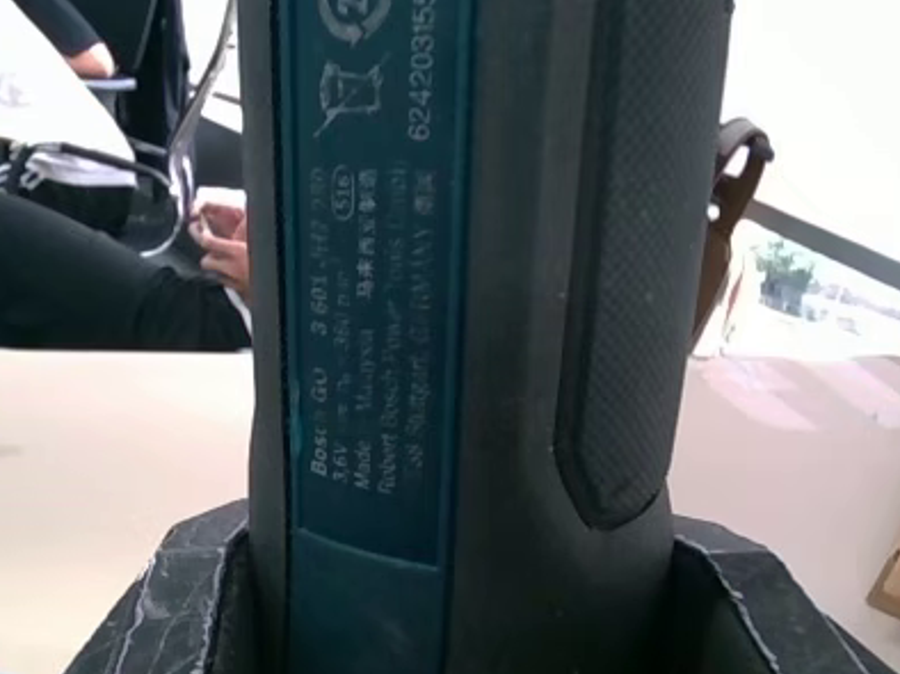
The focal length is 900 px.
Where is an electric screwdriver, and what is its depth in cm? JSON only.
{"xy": [476, 227], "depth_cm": 5.9}
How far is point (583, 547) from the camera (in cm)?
6.8
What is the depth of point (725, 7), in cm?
6.2
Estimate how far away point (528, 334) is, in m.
0.061
